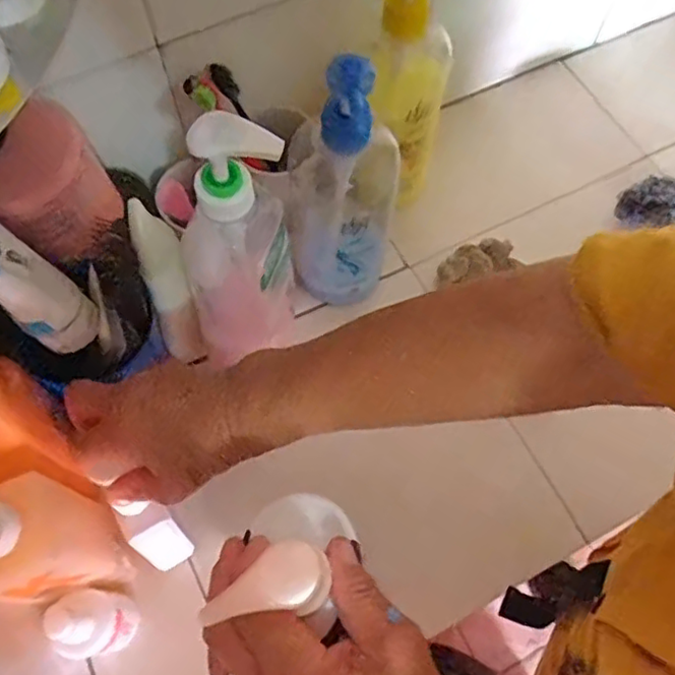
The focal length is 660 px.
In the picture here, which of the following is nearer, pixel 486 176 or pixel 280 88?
pixel 280 88

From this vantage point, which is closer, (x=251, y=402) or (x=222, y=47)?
(x=251, y=402)

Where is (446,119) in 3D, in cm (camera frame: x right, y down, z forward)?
(11.9, -23.7, 71.1)

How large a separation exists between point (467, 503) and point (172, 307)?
302mm

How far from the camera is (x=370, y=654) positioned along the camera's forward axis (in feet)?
0.981

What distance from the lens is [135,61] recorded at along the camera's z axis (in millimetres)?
494

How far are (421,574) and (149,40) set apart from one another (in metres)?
0.473

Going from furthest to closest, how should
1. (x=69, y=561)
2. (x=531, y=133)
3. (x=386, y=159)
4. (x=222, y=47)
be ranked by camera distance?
(x=531, y=133) → (x=222, y=47) → (x=386, y=159) → (x=69, y=561)

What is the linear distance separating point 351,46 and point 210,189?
26.2 cm

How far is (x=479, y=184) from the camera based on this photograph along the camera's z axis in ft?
2.429

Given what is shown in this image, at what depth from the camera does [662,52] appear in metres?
0.745

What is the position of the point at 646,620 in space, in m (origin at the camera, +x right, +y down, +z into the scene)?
(0.132, 0.121, 0.279)

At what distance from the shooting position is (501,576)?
540 millimetres

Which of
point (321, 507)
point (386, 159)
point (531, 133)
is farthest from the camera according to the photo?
point (531, 133)

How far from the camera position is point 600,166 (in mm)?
715

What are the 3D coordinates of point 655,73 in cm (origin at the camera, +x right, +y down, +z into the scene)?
(36.6, -30.4, 75.6)

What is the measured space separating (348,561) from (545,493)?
0.304 metres

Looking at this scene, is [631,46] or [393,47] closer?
[393,47]

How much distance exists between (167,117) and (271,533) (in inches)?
14.19

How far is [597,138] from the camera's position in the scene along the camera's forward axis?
712mm

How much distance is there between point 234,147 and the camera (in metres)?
0.356

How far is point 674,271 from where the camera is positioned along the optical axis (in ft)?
0.886

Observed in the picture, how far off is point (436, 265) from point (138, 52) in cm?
32.0
